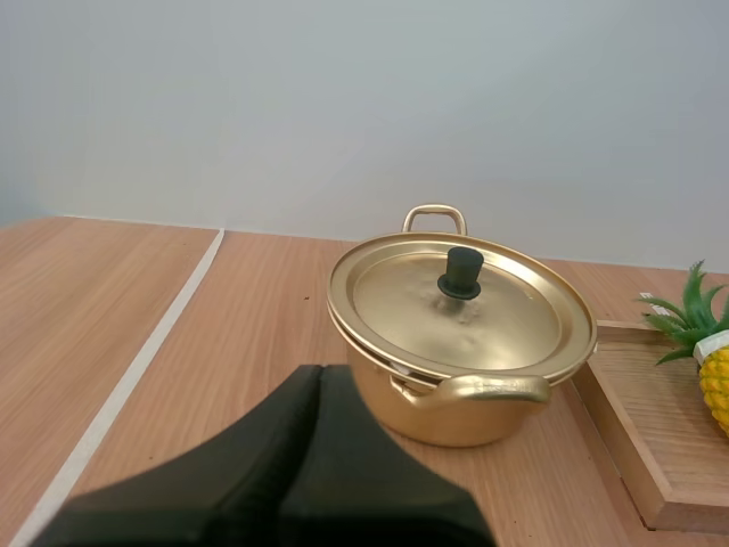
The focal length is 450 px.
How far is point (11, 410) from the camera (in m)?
0.267
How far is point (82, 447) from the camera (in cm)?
25.0
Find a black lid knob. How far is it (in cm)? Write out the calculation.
Pixel: (459, 284)
Endpoints: (457, 297), (463, 247)
Apparent size = sqrt((463 - 457)^2 + (297 - 247)^2) = 50 px
True size: about 3.1 cm
Distance from the camera = focal length * true size / apparent size = 450 * 3.1 / 50 = 27.9 cm
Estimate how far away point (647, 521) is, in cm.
24.0
